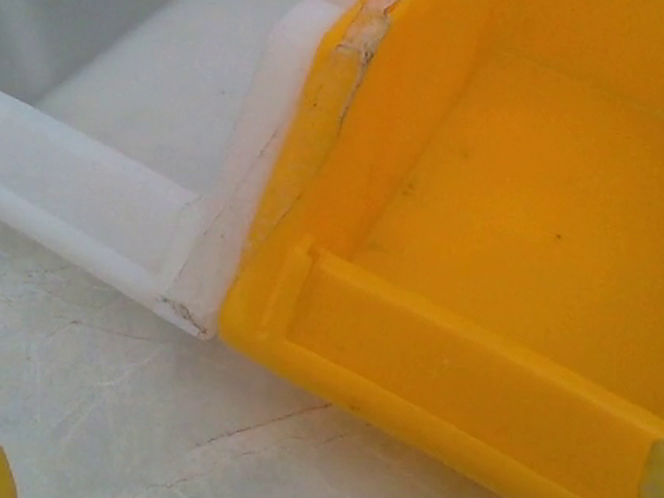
### Is the orange-yellow bin at 458,357 within a 2cm straight-line reach from the fingertips of the gripper?
A. No
B. Yes
A.

### Should the gripper move to the right or to the left in order to pull away from the white bin at 26,157?
A. right
B. left
A.

### Avoiding the white bin at 26,157: gripper up or down in frame?
A. down
B. up
A.

### Does a forward move of 5cm take the gripper's fingertips past the white bin at 26,157?
A. No
B. Yes
A.

